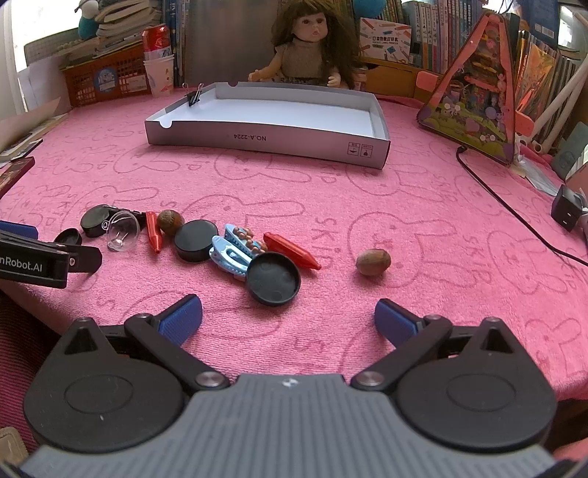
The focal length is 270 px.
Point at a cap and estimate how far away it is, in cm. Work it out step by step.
Location: (272, 278)
Edge pixels: (252, 259), (292, 299)
Apparent size = √((292 - 252)² + (299 - 259)²) = 57 px
Actual size ≈ 3.5 cm
Depth = focal length × actual size / apparent size = 270 × 3.5 / 57 = 16.6 cm
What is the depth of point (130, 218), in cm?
19.0
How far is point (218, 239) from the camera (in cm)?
17.9
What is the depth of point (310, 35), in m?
0.421
